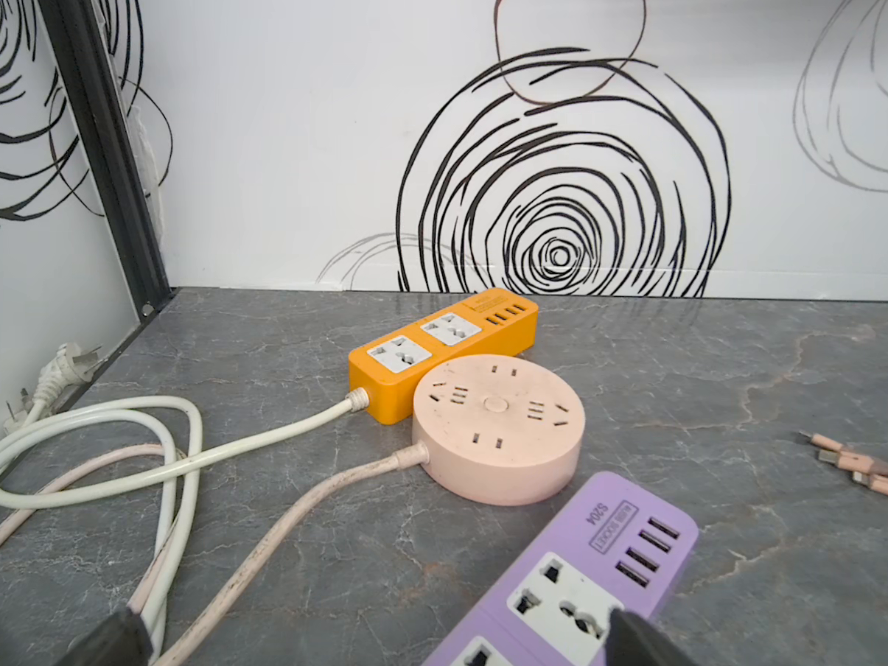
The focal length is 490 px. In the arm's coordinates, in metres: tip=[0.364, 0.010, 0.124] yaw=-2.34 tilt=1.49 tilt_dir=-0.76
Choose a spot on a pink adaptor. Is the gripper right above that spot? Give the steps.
Pink adaptor: pixel (500, 418)
Where the gripper would land: below the picture
Offset right in the picture ≈ 0.074 m
Offset up in the picture ≈ 0.172 m
Picture right, in the arm's axes = (cos(yaw), sin(yaw)) = (cos(-2.34), sin(-2.34)) = (-0.696, -0.718)
Picture up, in the arm's axes = (-sin(yaw), cos(yaw)) = (0.718, -0.696)
Move = offset right · picture right + offset up · picture up = 0.074 · (-0.696, -0.718) + 0.172 · (0.718, -0.696) = (0.072, -0.173) m
Goal = tip + move = (0.364, 0.010) + (0.072, -0.173) = (0.436, -0.163) m
Length of the move = √(0.072² + (-0.173)²) = 0.187 m
Lined up (within 0.02 m)? 0.187 ≥ 0.02, so no
